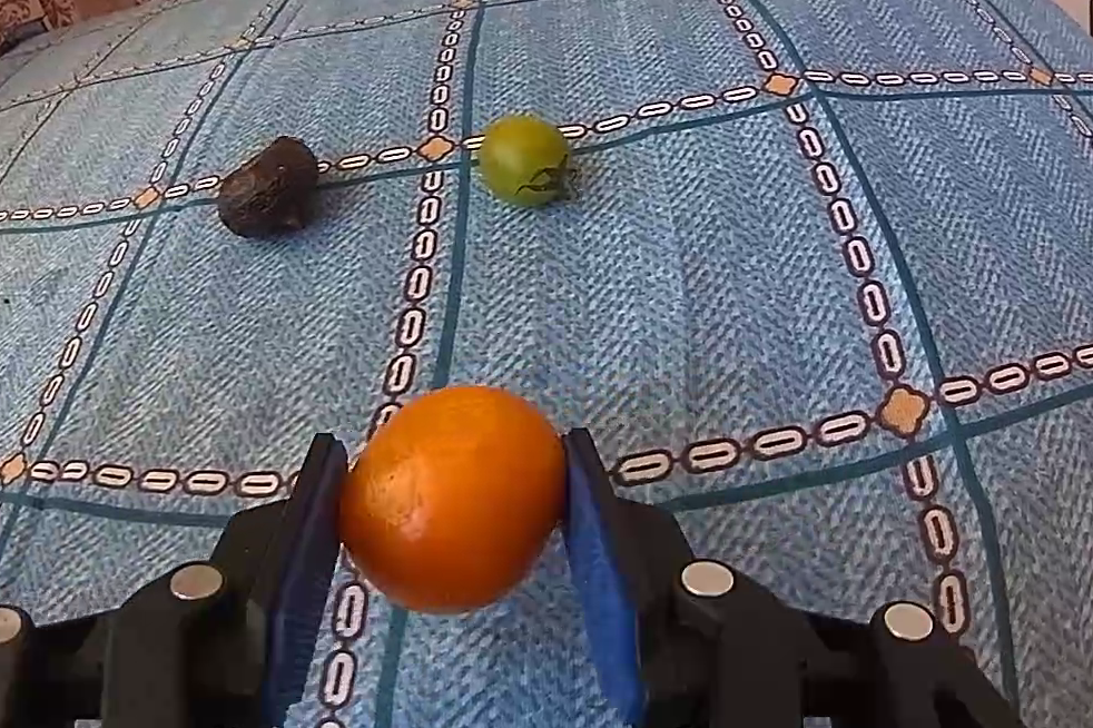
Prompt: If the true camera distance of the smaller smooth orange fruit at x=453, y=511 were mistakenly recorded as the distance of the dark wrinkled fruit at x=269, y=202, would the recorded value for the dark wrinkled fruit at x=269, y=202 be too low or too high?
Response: Too low.

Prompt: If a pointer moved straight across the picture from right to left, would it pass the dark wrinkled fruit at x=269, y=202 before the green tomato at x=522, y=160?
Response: No.

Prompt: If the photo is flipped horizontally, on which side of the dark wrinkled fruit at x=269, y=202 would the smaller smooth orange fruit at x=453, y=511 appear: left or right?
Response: Left.

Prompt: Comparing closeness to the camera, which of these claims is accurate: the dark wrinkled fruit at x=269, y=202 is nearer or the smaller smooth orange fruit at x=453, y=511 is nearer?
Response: The smaller smooth orange fruit is nearer.

